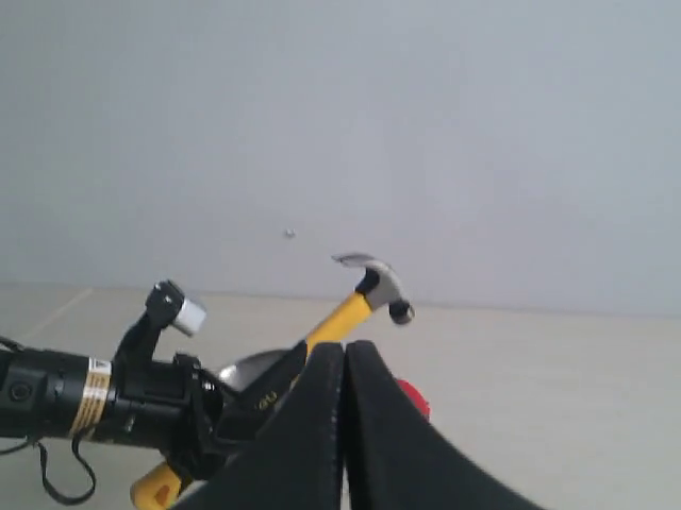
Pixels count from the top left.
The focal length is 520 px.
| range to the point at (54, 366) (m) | 0.365 |
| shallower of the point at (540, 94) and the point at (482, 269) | point at (540, 94) |
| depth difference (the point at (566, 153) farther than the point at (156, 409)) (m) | 0.256 |
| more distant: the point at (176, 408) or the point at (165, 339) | point at (165, 339) |
